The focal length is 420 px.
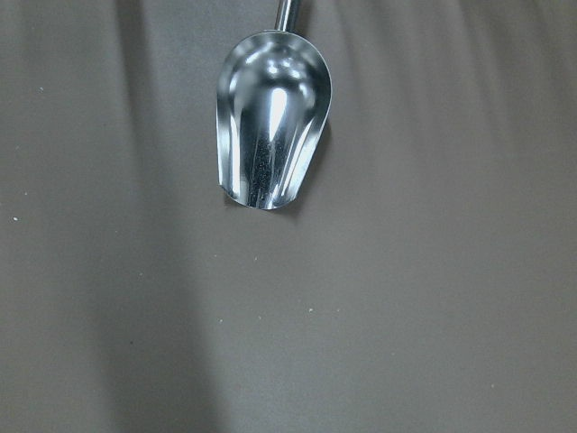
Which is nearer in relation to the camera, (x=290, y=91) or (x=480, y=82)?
(x=290, y=91)

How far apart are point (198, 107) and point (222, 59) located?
51 mm

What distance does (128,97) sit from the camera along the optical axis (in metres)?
0.380

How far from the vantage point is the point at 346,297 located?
38.0 centimetres

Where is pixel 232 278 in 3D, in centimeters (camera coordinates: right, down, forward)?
(-5.2, 5.7, 37.5)

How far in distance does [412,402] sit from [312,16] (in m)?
0.371

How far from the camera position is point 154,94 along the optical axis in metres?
0.382

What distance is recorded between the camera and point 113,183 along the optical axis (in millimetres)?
374

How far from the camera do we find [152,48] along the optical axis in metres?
0.385

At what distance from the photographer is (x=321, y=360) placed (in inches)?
14.74

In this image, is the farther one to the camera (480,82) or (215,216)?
(480,82)

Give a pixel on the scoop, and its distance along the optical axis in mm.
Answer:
(270, 126), 359 mm

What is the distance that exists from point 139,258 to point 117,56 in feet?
0.611

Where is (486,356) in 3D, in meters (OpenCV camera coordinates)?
(0.182, 0.131, 0.385)

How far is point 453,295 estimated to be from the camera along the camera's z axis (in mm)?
387

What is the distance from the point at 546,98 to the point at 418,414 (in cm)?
32.5

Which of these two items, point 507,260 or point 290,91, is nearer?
point 290,91

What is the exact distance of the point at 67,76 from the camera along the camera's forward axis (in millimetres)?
378
